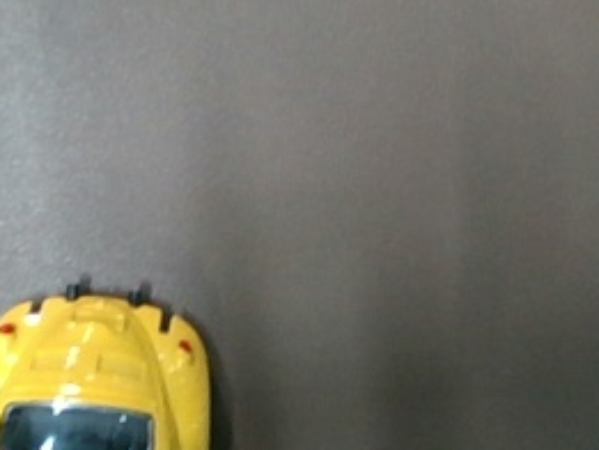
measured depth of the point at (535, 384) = 7 in
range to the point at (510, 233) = 7 in
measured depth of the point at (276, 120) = 7 in
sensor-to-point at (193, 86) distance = 7 in
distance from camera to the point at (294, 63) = 7 in
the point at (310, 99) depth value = 7 in
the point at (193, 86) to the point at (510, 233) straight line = 3 in
